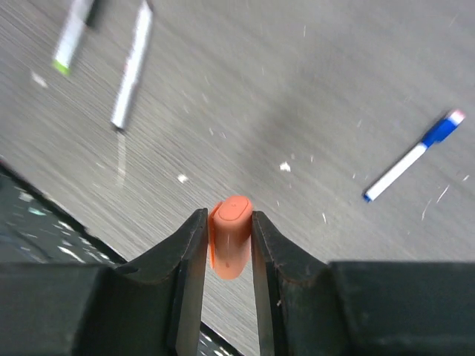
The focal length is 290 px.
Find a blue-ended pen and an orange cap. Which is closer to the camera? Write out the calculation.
Blue-ended pen: pixel (410, 161), depth ≈ 27.3 cm
Orange cap: pixel (228, 241), depth ≈ 13.1 cm
Compare the depths: 13.1 < 27.3
Closer: orange cap
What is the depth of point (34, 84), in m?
0.314
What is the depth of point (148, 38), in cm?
29.4
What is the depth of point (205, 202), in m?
0.308
